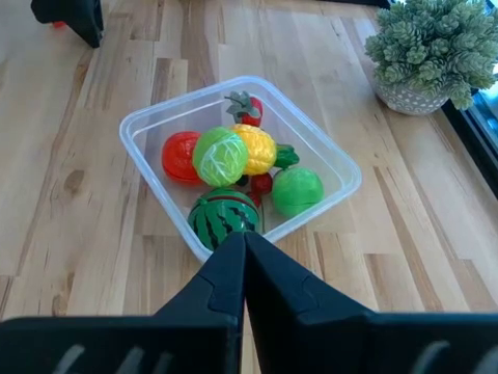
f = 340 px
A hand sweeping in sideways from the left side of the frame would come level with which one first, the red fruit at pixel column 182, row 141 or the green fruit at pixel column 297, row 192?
the red fruit
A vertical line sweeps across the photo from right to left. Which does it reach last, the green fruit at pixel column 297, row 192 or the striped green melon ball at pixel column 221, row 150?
the striped green melon ball
